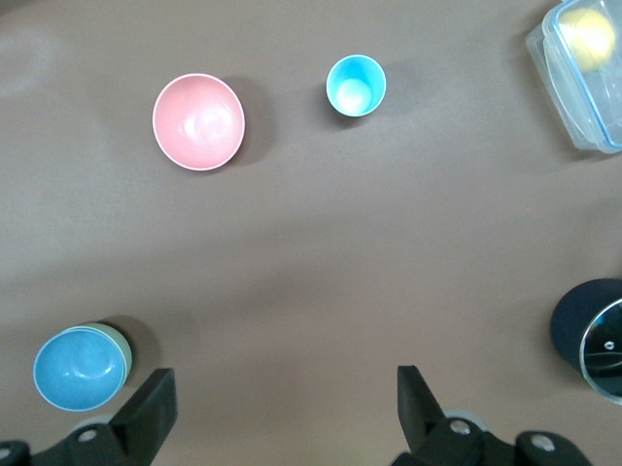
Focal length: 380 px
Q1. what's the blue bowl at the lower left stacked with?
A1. a pale green bowl

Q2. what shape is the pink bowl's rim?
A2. The pink bowl's rim is round.

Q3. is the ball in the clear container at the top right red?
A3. No, the round thing in the clear container is pale yellow.

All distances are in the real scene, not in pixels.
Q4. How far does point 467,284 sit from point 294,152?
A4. 34.6 centimeters

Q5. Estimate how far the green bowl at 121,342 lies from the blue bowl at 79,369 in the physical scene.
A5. 9.1 centimeters

